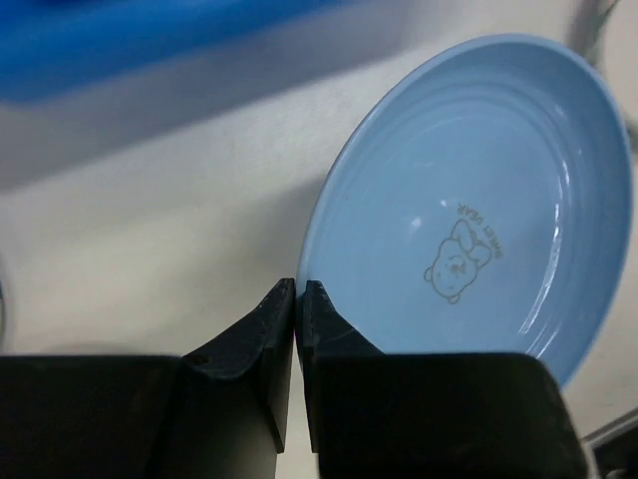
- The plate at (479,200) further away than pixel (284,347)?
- yes
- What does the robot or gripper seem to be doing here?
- It seems to be gripping a light blue plate by its rim, perhaps to pick it up or put it down.
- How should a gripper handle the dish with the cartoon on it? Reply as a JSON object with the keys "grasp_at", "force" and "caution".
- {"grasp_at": "the thin rim, with one finger on each side", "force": "firm but gentle", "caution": "the surface looks smooth and glossy, so move slowly to keep it from slipping or twisting"}
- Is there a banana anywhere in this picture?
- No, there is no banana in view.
